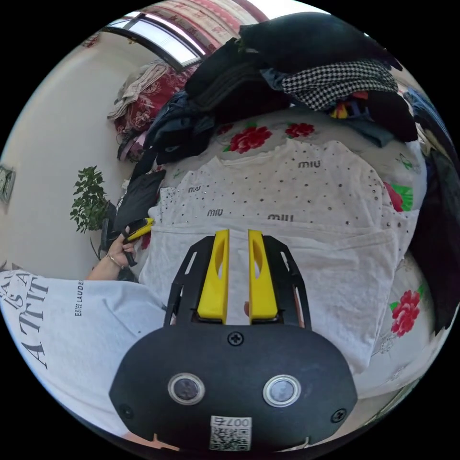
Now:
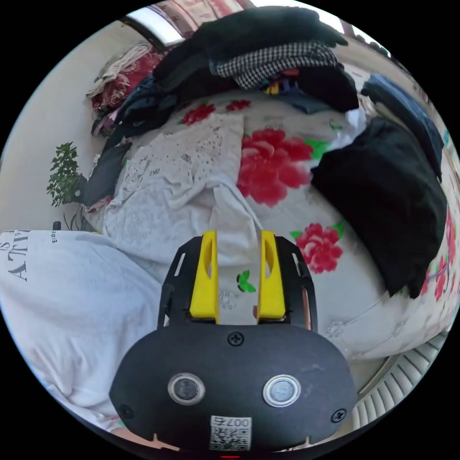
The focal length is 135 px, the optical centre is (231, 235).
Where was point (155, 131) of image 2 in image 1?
[194, 158]
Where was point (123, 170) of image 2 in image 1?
[158, 201]
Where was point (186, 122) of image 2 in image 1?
[236, 149]
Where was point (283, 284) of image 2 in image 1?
on the gripper
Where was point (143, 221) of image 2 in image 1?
hidden
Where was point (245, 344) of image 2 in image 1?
on the gripper
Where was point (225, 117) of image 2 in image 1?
[290, 145]
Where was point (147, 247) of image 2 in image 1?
hidden
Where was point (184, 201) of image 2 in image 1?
hidden
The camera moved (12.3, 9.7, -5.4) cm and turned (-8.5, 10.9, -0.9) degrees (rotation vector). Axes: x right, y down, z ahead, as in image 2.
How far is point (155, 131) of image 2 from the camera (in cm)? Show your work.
In image 1: (194, 158)
Lens distortion: too large to triangulate
Depth by eye ~ 47.4 cm
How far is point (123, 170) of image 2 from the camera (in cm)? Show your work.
In image 1: (158, 201)
Lens distortion: too large to triangulate
Depth by eye ~ 50.2 cm
